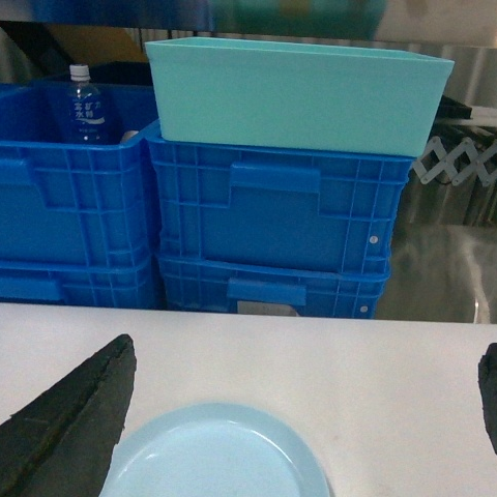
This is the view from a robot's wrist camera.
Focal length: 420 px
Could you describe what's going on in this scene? A pale round plate sits on a white table, with dark gripper fingers showing at the left and right edges. Behind the table are stacked blue plastic crates, one topped by a mint-green bin, and a bottle stands in the crate area on the left. Part of a grey lattice-like mechanism is visible on the right.
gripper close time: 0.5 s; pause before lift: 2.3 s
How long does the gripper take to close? 0.5 s
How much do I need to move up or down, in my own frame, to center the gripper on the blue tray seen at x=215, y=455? 25.3 cm down
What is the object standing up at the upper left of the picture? A plastic drink bottle
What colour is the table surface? White
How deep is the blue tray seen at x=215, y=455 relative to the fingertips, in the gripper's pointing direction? ~14.4 cm
